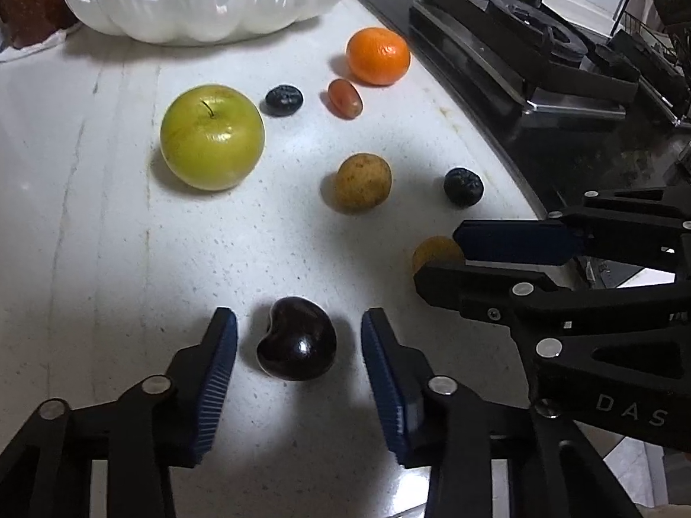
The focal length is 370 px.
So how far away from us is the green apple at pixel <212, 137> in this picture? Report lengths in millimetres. 143
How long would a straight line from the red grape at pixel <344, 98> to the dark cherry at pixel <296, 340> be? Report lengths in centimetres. 15.0
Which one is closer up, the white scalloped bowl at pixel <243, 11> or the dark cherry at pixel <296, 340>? dark cherry
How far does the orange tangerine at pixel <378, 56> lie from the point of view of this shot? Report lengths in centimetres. 21.9
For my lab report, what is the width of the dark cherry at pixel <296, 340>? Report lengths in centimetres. 2.5
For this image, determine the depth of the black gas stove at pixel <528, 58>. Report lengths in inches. 8.6
